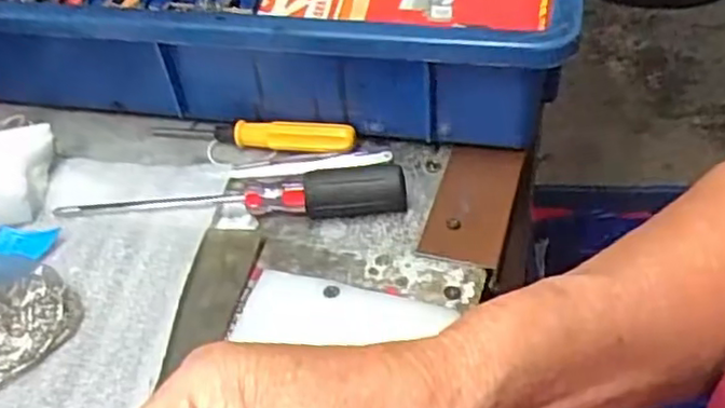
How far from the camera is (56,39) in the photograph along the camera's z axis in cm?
38.8

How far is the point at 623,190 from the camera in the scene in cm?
122.0

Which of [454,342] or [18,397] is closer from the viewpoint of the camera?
[454,342]

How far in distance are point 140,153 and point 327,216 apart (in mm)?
126

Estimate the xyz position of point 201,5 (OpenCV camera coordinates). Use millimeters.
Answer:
(-111, -136, 487)

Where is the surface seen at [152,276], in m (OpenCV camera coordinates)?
(-0.097, 0.034, 0.329)

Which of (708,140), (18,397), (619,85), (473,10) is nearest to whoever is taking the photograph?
(18,397)

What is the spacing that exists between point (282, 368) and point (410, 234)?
0.168 metres

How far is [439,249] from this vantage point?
339 mm

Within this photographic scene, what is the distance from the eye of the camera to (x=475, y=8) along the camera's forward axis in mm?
501

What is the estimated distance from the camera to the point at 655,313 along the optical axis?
233 mm

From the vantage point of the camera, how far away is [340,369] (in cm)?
18.7

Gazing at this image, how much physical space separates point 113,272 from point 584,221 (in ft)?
3.328

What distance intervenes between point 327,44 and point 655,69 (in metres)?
1.461

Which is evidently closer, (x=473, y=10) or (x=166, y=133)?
(x=166, y=133)

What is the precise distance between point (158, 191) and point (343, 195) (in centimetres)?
10.4

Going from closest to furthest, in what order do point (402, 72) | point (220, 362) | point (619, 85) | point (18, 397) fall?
point (220, 362) < point (18, 397) < point (402, 72) < point (619, 85)

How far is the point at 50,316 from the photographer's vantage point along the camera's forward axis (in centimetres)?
30.9

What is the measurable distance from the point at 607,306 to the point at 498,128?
6.17 inches

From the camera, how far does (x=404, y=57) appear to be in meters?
0.337

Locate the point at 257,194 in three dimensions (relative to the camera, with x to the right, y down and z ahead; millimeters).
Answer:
(-52, -5, 351)

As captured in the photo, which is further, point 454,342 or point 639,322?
point 639,322

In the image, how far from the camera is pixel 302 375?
0.607 ft
